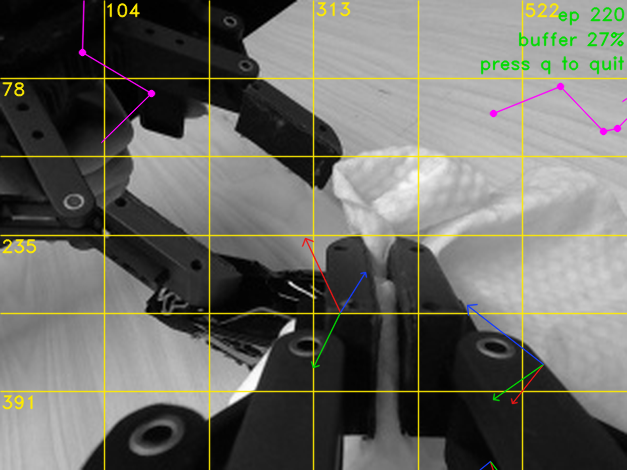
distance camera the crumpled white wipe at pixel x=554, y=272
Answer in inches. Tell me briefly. Maybe 3.8 inches.
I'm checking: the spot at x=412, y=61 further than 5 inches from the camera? Yep.
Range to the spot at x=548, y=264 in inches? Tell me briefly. About 3.8 inches.
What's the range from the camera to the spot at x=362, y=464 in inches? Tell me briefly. Roughly 3.1 inches from the viewpoint.
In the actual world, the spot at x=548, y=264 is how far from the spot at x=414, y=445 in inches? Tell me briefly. roughly 1.9 inches
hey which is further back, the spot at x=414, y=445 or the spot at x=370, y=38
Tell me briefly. The spot at x=370, y=38 is the farther one.
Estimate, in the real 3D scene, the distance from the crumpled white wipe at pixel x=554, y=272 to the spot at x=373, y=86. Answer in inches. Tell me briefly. Best guess: 9.4 inches.
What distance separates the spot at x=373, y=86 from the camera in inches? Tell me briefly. It's roughly 12.1 inches from the lens.
